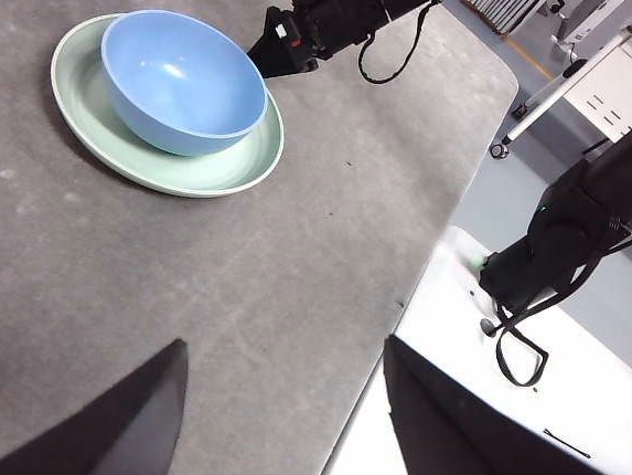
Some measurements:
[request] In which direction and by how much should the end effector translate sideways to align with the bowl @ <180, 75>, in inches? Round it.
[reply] Should be 4 inches to the left.
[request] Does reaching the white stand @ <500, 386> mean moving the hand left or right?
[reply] Hmm, right.
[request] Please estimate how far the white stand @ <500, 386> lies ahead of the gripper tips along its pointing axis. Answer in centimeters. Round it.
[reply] 28 centimeters ahead.
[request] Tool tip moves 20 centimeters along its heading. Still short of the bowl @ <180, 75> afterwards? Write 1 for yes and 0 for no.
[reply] 1
